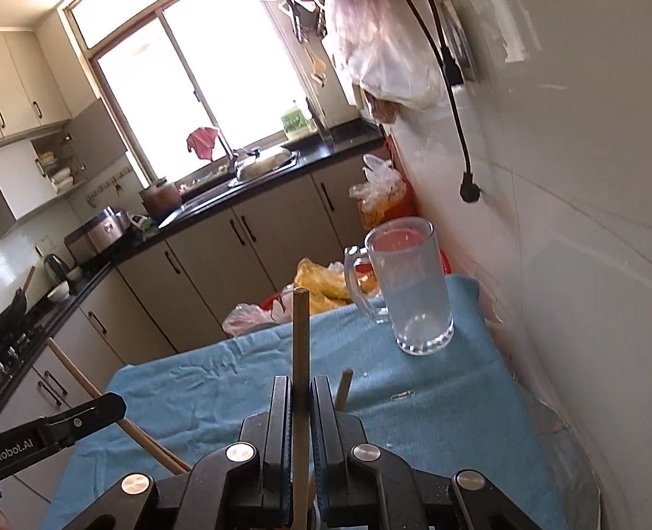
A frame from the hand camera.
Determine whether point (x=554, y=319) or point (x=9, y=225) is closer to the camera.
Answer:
Point (x=554, y=319), by the look of it.
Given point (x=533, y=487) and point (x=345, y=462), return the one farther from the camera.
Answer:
Point (x=533, y=487) is further away.
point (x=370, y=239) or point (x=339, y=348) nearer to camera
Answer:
The nearer one is point (x=370, y=239).
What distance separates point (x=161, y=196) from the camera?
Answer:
The camera is 169.5 centimeters from point (x=161, y=196).
